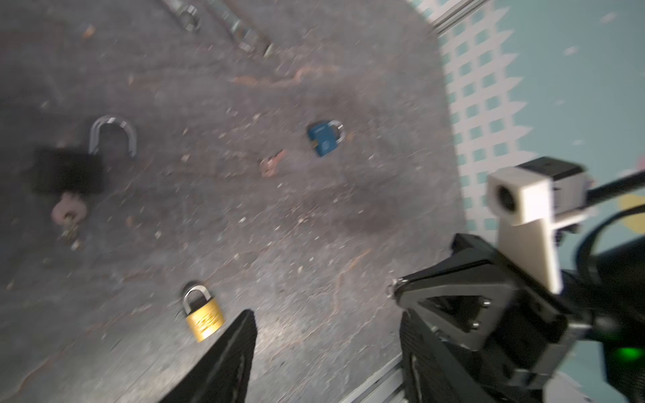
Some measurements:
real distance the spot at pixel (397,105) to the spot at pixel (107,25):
17.0 inches
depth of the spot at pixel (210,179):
8.8 inches
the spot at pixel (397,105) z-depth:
18.3 inches
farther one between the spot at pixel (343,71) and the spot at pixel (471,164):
the spot at pixel (471,164)
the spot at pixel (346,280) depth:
12.4 inches
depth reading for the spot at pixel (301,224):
11.1 inches
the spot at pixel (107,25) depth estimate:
7.5 inches
